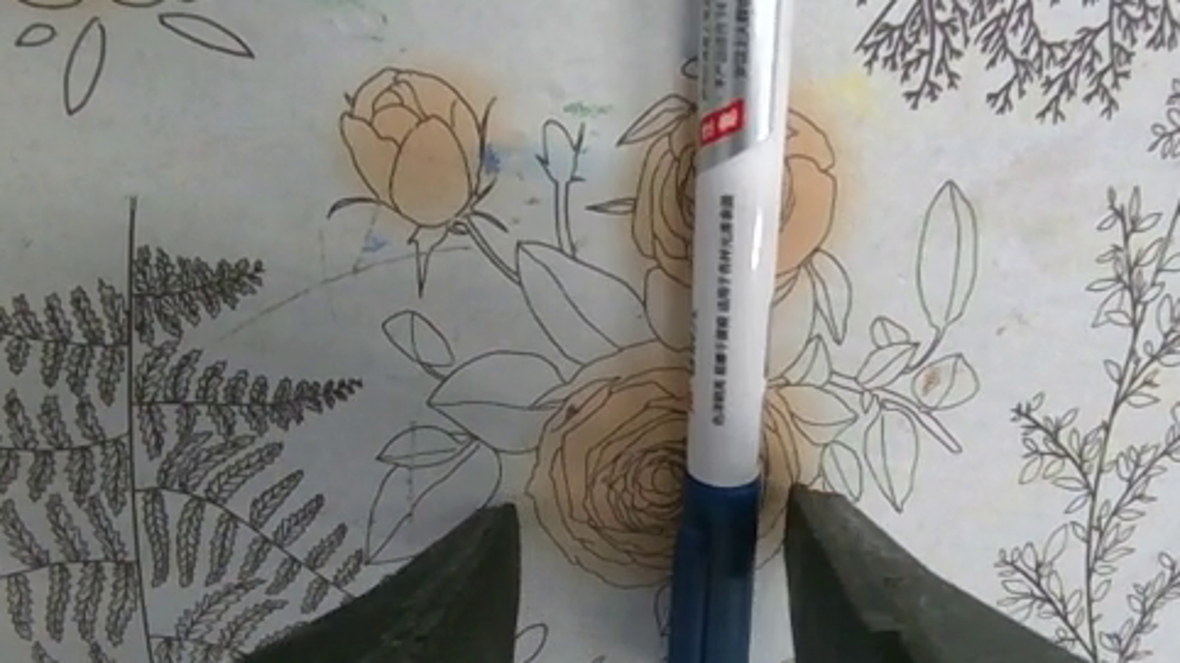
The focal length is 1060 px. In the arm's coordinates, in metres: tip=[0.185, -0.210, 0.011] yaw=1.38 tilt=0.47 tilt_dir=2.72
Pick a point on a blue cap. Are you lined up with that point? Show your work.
Blue cap: at (718, 529)
Going straight down, the gripper lands at: (650, 503)
Offset right in the image ≈ 0.008 m
Offset up in the image ≈ -0.001 m
Image right, in the arm's axes = (cos(yaw), sin(yaw)) = (cos(1.38), sin(1.38)) = (0.190, 0.982)
Image up, in the arm's axes = (-sin(yaw), cos(yaw)) = (-0.982, 0.190)
Move = offset right * image right + offset up * image up = 0.008 * (0.190, 0.982) + (-0.001) * (-0.982, 0.190) = (0.003, 0.008) m
Target = tip + move = (0.185, -0.210) + (0.003, 0.008) = (0.188, -0.202) m
Length of the move = sqrt(0.003^2 + 0.008^2) = 0.009 m
Lined up (within 0.02 m)? 0.009 < 0.02, so yes
